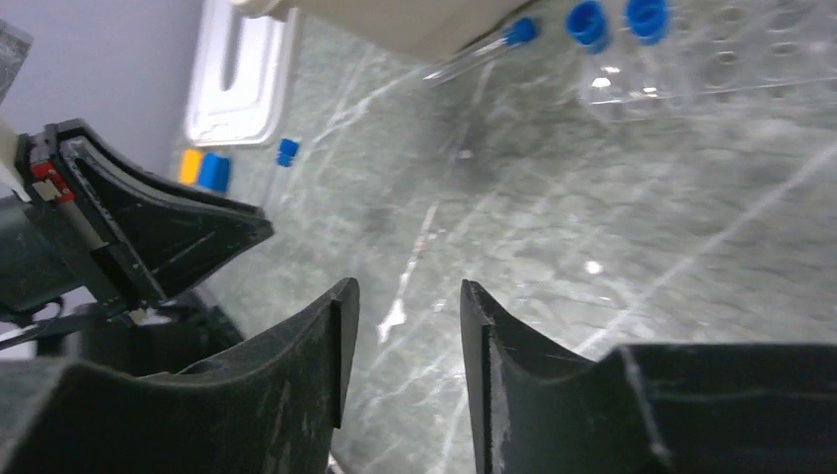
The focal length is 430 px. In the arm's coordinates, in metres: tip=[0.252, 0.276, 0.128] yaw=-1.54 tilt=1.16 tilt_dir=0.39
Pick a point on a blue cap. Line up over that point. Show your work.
Blue cap: at (585, 24)
Spot straight below the gripper: (550, 295)
Error right in the image ≈ 0.056 m
Error up in the image ≈ 0.095 m
Image right, in the arm's axes = (cos(yaw), sin(yaw)) = (cos(-1.54), sin(-1.54)) = (0.031, -1.000)
Image up, in the arm's axes = (-sin(yaw), cos(yaw)) = (1.000, 0.031)
Move = error right * image right + error up * image up = 0.056 * (0.031, -1.000) + 0.095 * (1.000, 0.031) = (0.097, -0.053) m
Goal = tip + move = (0.252, 0.276) + (0.097, -0.053) = (0.349, 0.223) m
Distance to move = sqrt(0.097^2 + (-0.053)^2) = 0.111 m
Lined up already (within 0.02 m)? 0.111 >= 0.02, so no
